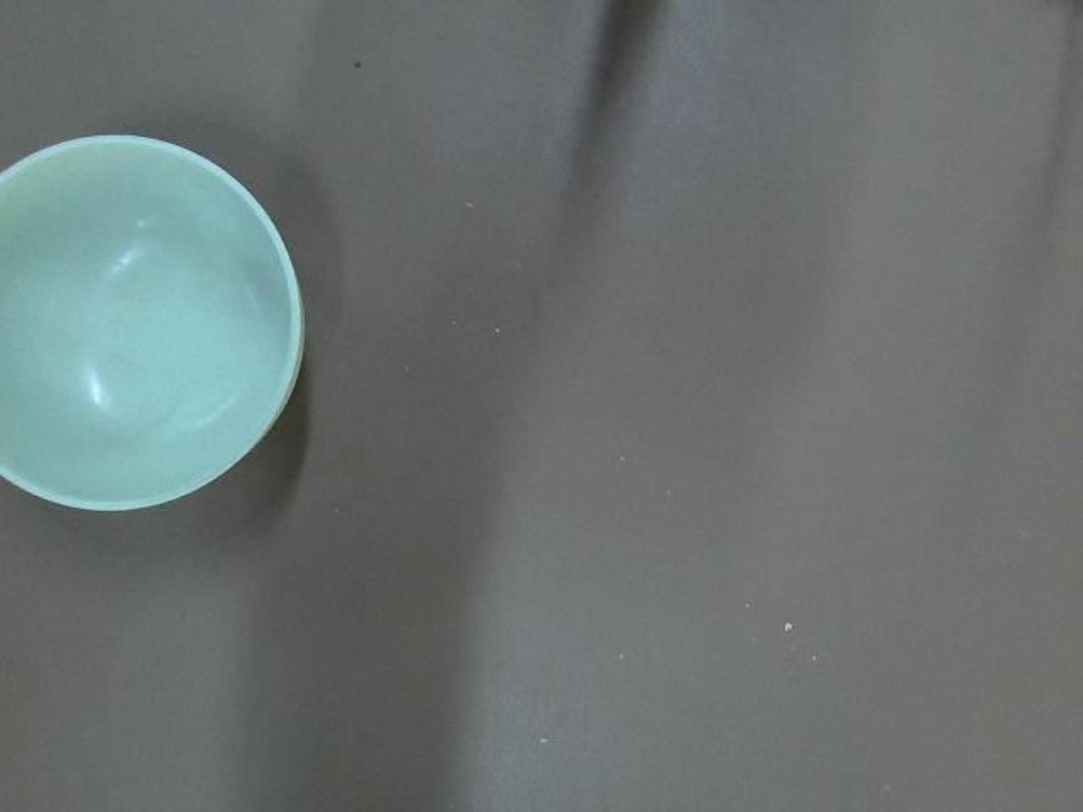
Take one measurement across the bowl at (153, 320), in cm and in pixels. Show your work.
Actual span ≈ 13.2 cm
Opposite edges: (151, 139), (151, 504)
Span in pixels = 504 − 139 = 365 px
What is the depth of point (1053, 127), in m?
0.341
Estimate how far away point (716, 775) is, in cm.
33.4
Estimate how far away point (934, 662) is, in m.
0.336
